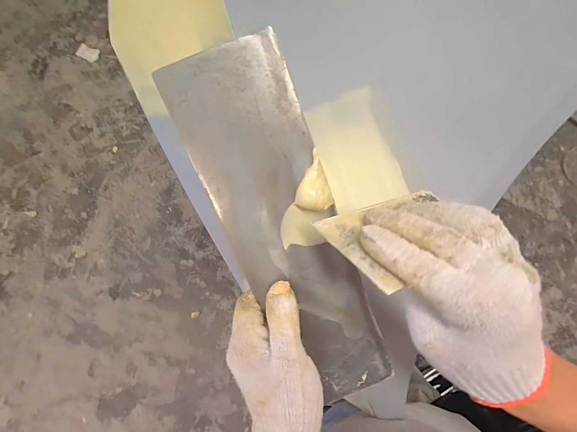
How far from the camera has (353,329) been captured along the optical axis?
0.271m

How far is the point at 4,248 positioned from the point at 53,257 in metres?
0.239

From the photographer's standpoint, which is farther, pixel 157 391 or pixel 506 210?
pixel 506 210

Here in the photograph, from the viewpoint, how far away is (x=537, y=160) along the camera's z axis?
1442 millimetres

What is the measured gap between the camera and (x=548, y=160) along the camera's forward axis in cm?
144.7

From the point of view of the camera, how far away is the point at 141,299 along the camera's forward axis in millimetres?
1305

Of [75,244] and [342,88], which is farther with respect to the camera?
[75,244]

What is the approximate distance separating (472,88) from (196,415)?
4.999 feet

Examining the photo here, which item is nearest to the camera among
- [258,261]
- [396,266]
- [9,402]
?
[396,266]

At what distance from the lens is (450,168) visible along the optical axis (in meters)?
0.536

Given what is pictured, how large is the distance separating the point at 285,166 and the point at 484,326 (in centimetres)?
17.1

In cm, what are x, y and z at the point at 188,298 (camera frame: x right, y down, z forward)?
(-48.6, 40.2, 133.2)

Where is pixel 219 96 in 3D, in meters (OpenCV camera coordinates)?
(-0.053, -0.093, 0.213)

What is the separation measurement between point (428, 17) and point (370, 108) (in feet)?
0.885

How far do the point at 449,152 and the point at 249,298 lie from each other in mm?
493

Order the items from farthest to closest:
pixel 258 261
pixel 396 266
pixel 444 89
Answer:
1. pixel 444 89
2. pixel 258 261
3. pixel 396 266

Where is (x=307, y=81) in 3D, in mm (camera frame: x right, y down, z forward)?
(39, -283, 578)

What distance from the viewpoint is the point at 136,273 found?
4.340 feet

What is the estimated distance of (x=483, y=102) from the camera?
490 millimetres

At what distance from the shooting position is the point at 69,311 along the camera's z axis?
1.299 m

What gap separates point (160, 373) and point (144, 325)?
0.736 ft

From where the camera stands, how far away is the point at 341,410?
453 mm
